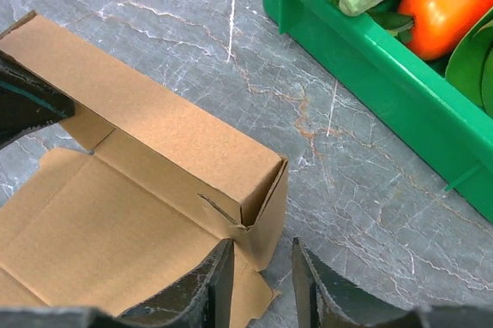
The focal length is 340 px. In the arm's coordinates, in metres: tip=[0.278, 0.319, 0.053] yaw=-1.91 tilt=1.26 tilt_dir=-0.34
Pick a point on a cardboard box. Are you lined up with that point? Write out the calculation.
Cardboard box: at (107, 226)
Going straight down, the gripper lands at: (261, 247)
Offset right in the picture: about -0.090 m
Offset up in the picture: about 0.023 m
Picture right, in the arm's axes = (cos(yaw), sin(yaw)) = (cos(-1.91), sin(-1.91)) = (-0.333, -0.943)
Picture up, in the arm's axes = (-sin(yaw), cos(yaw)) = (0.943, -0.333)
Move = offset right * picture right + offset up * picture up = -0.090 * (-0.333, -0.943) + 0.023 * (0.943, -0.333) = (0.052, 0.077) m
New position = tip + move = (0.278, 0.319) + (0.052, 0.077) = (0.330, 0.396) m
Distance to move = sqrt(0.052^2 + 0.077^2) = 0.093 m
Lined up (within 0.02 m)? 0.093 >= 0.02, so no
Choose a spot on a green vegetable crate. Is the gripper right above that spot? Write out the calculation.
Green vegetable crate: at (492, 167)
Going straight down, the gripper lands at: (261, 247)
Offset right in the picture: about 0.102 m
Offset up in the picture: about 0.032 m
Picture right, in the arm's axes = (cos(yaw), sin(yaw)) = (cos(-1.91), sin(-1.91)) = (-0.333, -0.943)
Picture up, in the arm's axes = (-sin(yaw), cos(yaw)) = (0.943, -0.333)
Move = offset right * picture right + offset up * picture up = 0.102 * (-0.333, -0.943) + 0.032 * (0.943, -0.333) = (-0.004, -0.107) m
New position = tip + move = (0.278, 0.319) + (-0.004, -0.107) = (0.274, 0.212) m
Distance to move = sqrt((-0.004)^2 + (-0.107)^2) = 0.107 m
Lined up (within 0.02 m)? 0.107 >= 0.02, so no
